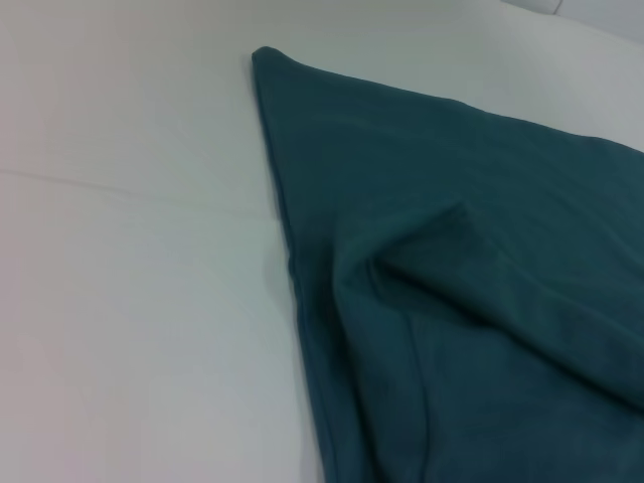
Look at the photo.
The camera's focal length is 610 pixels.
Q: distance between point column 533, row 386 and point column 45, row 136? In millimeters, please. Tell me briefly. approx 273mm
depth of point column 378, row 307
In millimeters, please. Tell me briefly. Estimated at 298mm.
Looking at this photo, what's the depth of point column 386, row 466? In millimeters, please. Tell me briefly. 233mm, roughly.
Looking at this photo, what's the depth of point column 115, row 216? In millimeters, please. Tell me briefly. Point column 115, row 216 sits about 290mm away.
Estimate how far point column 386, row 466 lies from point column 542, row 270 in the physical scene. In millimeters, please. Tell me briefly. Looks like 193mm.
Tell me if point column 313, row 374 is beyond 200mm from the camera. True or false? true
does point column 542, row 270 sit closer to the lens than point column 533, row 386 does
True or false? false
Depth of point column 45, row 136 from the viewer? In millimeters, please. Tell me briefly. It's about 318mm away.
